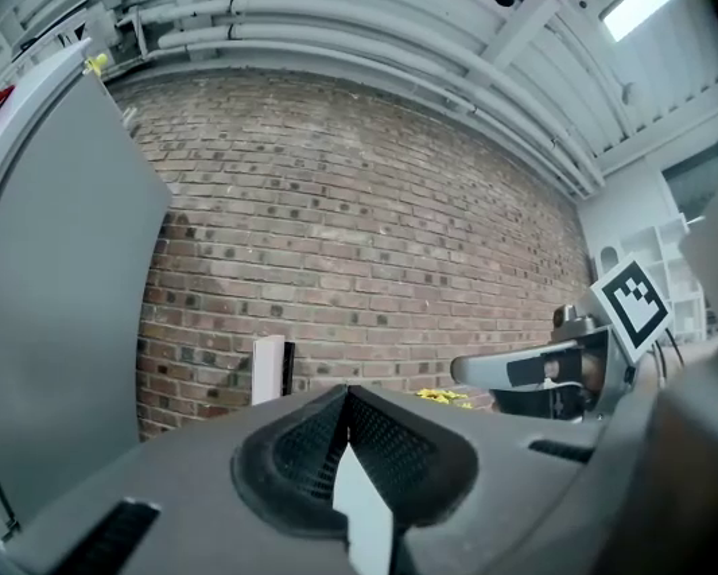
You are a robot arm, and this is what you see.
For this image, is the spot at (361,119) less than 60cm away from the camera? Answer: no
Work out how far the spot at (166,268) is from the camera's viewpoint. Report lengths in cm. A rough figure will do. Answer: 52
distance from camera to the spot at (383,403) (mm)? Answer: 84
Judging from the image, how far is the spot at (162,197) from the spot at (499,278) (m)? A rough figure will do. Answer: 1.45
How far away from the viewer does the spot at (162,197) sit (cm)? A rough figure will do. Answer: 44
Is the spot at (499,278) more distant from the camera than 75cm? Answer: yes
